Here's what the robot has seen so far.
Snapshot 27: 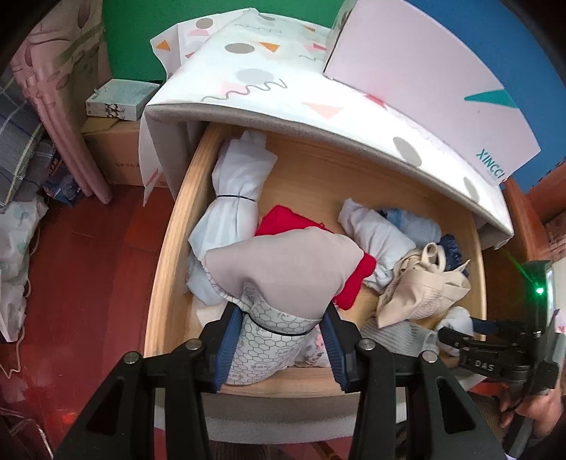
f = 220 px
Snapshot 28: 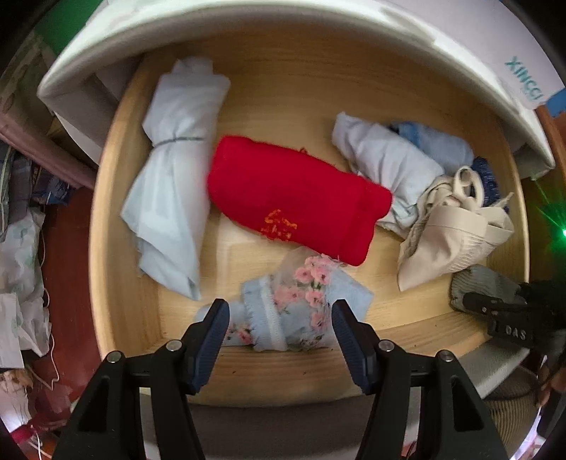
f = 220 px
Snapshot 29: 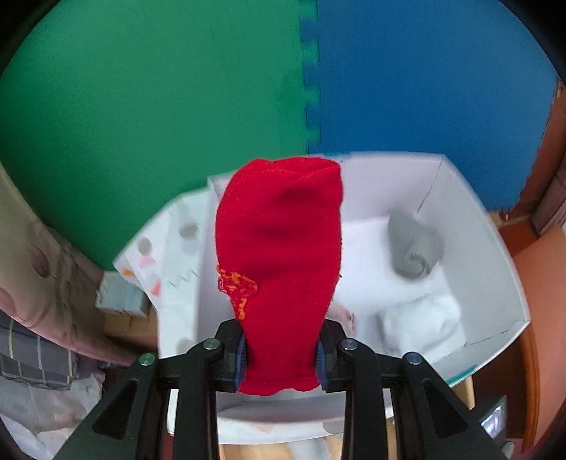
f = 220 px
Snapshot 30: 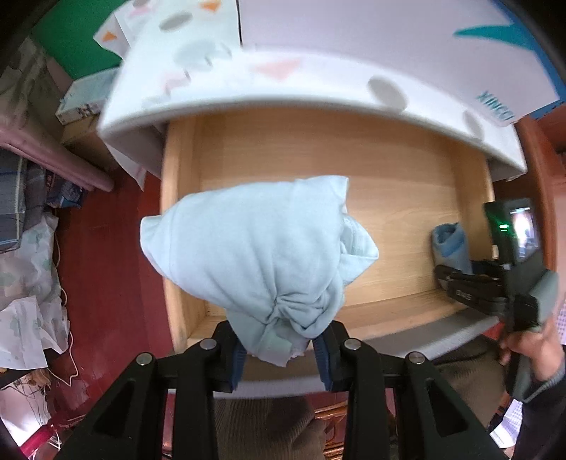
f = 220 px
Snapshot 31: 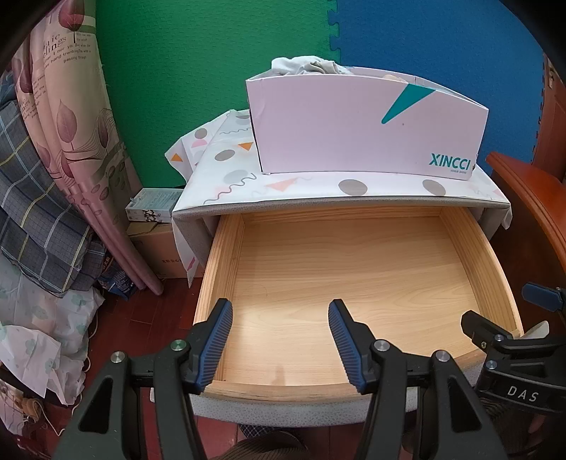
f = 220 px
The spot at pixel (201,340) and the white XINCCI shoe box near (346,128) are 21.4 centimeters apart.
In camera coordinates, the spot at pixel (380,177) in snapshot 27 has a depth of 31.5 centimeters.
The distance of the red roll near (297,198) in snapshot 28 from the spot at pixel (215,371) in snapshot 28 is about 11.8 centimeters.
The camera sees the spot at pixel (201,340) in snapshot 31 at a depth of 8.0 centimeters.
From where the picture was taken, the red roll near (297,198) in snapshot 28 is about 13.1 centimeters away.
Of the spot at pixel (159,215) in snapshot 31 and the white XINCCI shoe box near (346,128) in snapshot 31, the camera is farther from the spot at pixel (159,215) in snapshot 31.
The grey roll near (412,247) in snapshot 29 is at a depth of 22.4 centimeters.
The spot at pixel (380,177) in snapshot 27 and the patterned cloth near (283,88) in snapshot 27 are 24.2 centimeters apart.
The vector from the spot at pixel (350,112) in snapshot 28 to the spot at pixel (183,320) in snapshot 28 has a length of 25.5 centimeters.
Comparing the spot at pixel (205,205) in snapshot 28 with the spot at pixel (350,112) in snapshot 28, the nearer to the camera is the spot at pixel (205,205) in snapshot 28.
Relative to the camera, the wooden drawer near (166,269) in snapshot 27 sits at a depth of 13.9 centimeters.
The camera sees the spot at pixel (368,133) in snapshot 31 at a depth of 18.9 centimeters.
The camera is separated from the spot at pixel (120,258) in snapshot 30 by 51.3 centimeters.
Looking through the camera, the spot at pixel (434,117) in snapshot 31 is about 15.6 centimeters away.
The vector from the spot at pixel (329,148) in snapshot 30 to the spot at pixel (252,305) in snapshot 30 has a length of 21.8 centimeters.
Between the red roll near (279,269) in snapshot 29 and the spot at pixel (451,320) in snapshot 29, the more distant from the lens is the spot at pixel (451,320) in snapshot 29.
